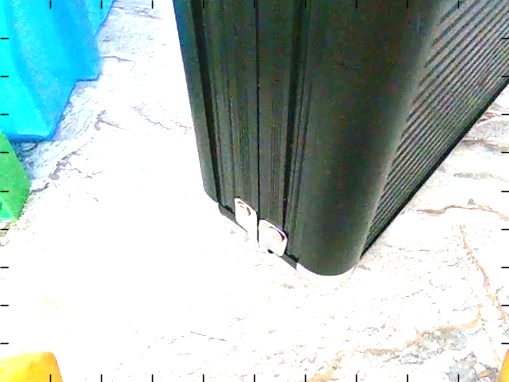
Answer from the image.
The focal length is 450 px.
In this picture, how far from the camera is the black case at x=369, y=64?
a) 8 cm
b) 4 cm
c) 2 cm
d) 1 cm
a) 8 cm
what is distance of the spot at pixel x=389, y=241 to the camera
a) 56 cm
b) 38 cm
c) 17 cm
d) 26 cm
c) 17 cm
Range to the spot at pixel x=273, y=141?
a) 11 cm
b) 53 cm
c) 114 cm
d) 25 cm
a) 11 cm
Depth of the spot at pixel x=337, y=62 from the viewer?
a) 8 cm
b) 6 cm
a) 8 cm
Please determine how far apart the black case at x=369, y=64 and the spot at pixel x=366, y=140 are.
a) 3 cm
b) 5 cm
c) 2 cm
c) 2 cm
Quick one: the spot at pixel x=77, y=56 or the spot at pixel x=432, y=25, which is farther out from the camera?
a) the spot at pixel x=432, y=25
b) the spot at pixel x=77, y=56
b) the spot at pixel x=77, y=56
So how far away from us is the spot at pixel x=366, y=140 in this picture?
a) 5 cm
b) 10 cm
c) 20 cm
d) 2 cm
b) 10 cm
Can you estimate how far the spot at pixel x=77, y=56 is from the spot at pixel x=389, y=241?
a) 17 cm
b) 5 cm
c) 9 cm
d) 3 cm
a) 17 cm
